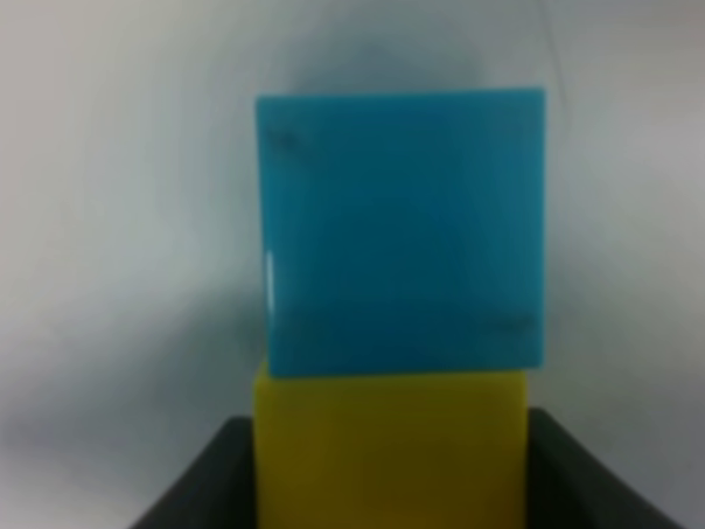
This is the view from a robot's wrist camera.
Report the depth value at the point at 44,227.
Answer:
13.3cm.
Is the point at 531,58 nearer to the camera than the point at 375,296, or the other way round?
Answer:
The point at 375,296.
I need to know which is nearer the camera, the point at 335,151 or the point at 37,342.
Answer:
The point at 335,151.
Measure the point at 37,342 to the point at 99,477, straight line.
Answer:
2.9cm.
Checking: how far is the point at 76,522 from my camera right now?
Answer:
13.9cm.
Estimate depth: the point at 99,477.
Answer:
13.8cm.
